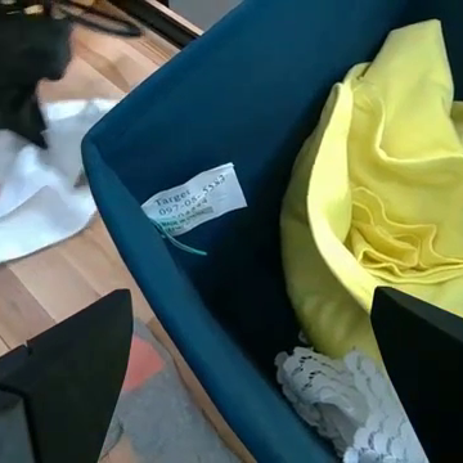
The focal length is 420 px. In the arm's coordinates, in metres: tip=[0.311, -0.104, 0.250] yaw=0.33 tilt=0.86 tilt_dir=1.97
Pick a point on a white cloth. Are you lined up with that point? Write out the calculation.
White cloth: pixel (41, 210)
Where the gripper would land if lowered vertically: (260, 408)
Offset right in the image ≈ -0.212 m
Offset up in the image ≈ 0.184 m
Image right, in the arm's axes = (cos(yaw), sin(yaw)) = (cos(0.33), sin(0.33)) = (0.946, 0.324)
Image up, in the arm's axes = (-sin(yaw), cos(yaw)) = (-0.324, 0.946)
Move = offset right × image right + offset up × image up = -0.212 × (0.946, 0.324) + 0.184 × (-0.324, 0.946) = (-0.260, 0.105) m
Goal = tip + move = (0.311, -0.104) + (-0.260, 0.105) = (0.051, 0.001) m
Length of the move = √((-0.260)² + 0.105²) = 0.280 m
Lined up (within 0.02 m)? 0.280 ≥ 0.02, so no
